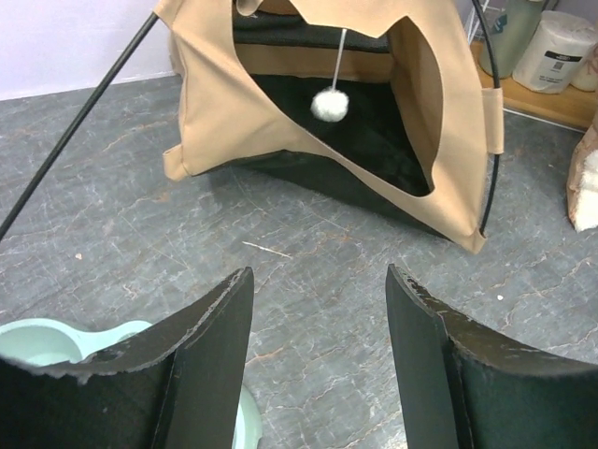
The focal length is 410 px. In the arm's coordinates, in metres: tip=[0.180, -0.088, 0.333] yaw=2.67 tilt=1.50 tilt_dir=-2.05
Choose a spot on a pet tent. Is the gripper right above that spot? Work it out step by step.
Pet tent: at (211, 103)
Where the gripper would land: (293, 425)
Offset right in the image ≈ -0.091 m
Offset up in the image ≈ 0.241 m
Image right, in the arm's axes = (cos(yaw), sin(yaw)) = (cos(2.67), sin(2.67)) = (-0.891, 0.454)
Image up, in the arm's axes = (-sin(yaw), cos(yaw)) = (-0.454, -0.891)
Move = offset right × image right + offset up × image up = -0.091 × (-0.891, 0.454) + 0.241 × (-0.454, -0.891) = (-0.028, -0.256) m
Target = tip + move = (0.180, -0.088) + (-0.028, -0.256) = (0.152, -0.344) m
Length of the move = √((-0.028)² + (-0.256)²) = 0.258 m
Lined up (within 0.02 m)? 0.258 ≥ 0.02, so no
